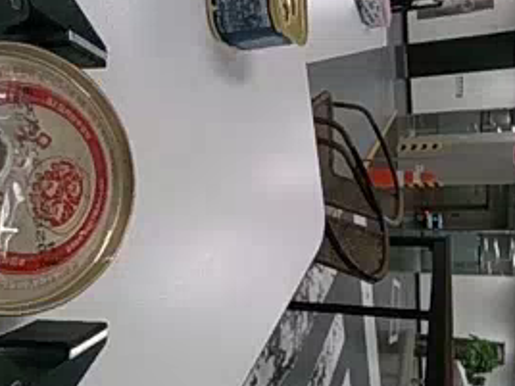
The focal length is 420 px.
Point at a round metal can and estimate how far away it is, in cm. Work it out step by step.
Pixel: (79, 189)
Opposite edges: (40, 48), (40, 310)
Apparent size = 310 − 48 = 262 px
Physical size ≈ 7.7 cm
Distance from the camera = focal length × physical size ÷ apparent size = 420 × 7.7 ÷ 262 = 12.3 cm
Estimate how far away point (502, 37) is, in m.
7.635
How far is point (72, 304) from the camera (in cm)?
16.3
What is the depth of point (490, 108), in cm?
803.2
